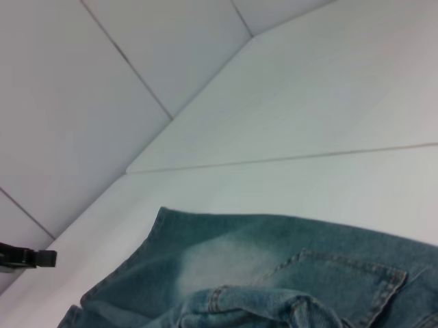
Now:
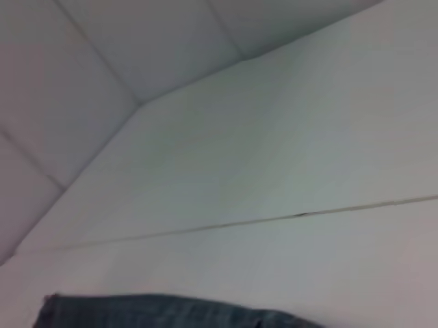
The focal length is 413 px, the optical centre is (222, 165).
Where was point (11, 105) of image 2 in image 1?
[129, 29]
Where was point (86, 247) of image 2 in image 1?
[196, 169]
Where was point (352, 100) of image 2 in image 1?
out of view
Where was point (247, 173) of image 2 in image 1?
[379, 101]
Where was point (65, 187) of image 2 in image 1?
[173, 116]
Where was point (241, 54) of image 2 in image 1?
out of view
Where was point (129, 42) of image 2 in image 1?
out of view
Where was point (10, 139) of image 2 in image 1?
[127, 63]
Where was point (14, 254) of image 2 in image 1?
[126, 173]
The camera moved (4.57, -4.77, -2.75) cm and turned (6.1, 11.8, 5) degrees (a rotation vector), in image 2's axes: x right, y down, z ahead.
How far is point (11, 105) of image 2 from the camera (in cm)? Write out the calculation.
Same point in image 1: (129, 29)
Lens distortion: small
Without the rotation = (129, 29) rotated by (-6.1, -11.8, -5) degrees = (28, 81)
Parallax in y = 81 - 105 = -24 px
Pixels from centre = 81 - 165 = -84 px
Depth = (focal length * move down - pixels from centre * move ahead) / parallax = (413 * (-4.77) - (-84) * (-2.75)) / (-24) = (-1970.01 - 231) / (-24) = -2201.01 / (-24) = 91.7 cm
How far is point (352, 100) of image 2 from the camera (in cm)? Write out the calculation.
Same point in image 1: out of view, so can't triangulate
Depth by eye ~ 59.0 cm
